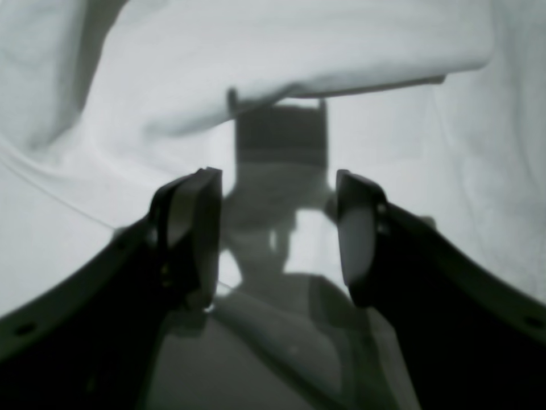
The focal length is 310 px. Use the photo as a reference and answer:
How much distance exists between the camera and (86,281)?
0.211 ft

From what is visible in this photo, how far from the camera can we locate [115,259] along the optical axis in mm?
72

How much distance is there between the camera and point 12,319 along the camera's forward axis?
0.179ft

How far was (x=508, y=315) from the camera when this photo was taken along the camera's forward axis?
52 millimetres

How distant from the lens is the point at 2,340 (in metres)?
0.049

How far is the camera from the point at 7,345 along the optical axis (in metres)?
0.047

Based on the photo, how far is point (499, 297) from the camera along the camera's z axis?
57mm

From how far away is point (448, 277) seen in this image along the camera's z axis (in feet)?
0.206

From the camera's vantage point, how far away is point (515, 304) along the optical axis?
56 mm
